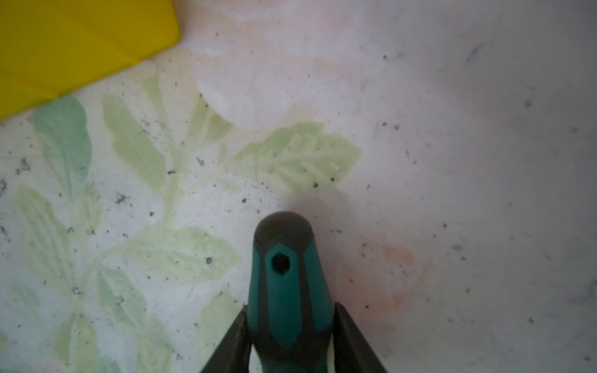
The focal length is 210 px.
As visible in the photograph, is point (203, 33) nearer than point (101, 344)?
Yes

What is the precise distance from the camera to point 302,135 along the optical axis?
0.295 feet

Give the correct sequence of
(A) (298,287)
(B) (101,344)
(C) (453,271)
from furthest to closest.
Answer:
(B) (101,344) → (C) (453,271) → (A) (298,287)

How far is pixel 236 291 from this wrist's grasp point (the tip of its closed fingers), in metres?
0.029

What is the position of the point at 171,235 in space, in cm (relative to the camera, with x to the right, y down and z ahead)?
(-6.0, 1.8, 10.3)

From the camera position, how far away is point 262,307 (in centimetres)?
7.0

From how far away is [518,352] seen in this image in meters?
0.091

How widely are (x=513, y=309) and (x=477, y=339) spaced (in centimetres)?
1.9

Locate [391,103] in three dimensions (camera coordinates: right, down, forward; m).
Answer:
(0.040, -0.035, 0.084)

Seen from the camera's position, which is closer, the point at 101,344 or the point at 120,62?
the point at 120,62

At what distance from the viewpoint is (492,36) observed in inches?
3.06

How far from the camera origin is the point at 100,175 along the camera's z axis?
0.338 feet

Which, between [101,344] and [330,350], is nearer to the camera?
[330,350]

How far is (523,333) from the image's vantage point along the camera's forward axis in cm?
8.9

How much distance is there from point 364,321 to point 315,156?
74mm

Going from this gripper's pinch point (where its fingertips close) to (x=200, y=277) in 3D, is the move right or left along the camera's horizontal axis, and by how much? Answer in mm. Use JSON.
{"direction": "left", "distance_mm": 45}

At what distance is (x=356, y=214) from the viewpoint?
0.091 meters

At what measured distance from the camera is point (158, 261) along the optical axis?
0.345ft

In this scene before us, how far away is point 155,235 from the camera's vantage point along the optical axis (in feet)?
0.340

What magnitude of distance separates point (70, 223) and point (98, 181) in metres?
0.028

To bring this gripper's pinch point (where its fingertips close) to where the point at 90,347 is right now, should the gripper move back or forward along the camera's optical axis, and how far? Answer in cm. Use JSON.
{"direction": "forward", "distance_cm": 2.3}

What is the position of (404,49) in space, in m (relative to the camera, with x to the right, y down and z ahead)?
(0.043, -0.053, 0.081)

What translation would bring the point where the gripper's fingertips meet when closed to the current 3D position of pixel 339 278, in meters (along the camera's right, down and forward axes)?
(0.022, -0.015, 0.001)

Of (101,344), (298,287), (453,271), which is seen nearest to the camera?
(298,287)

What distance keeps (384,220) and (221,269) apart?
0.259 ft

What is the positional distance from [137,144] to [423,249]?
0.137m
